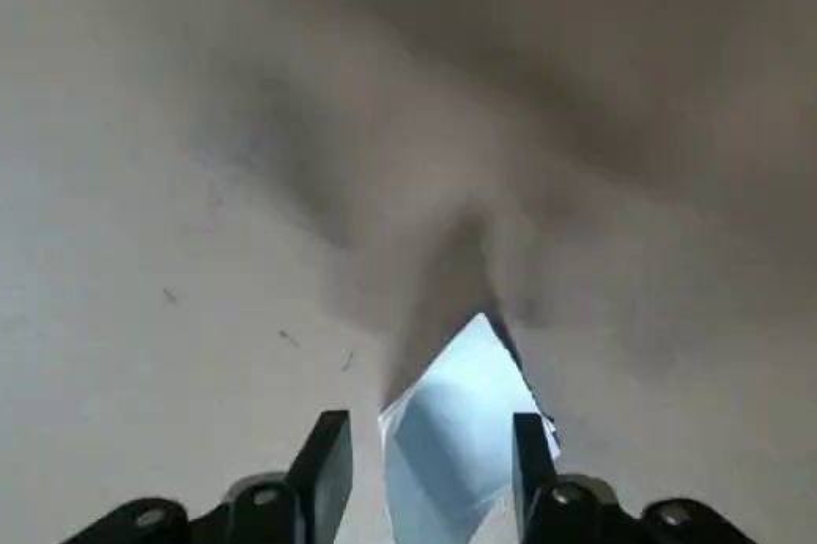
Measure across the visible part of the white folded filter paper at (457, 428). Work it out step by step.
Real size ~ 6.0 cm
Endpoints: (394, 542), (504, 346)
Apparent size = sqrt((504 - 394)**2 + (542 - 346)**2) = 225 px
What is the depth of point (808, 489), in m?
0.20
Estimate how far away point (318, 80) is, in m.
0.16
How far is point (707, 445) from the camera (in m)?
0.19
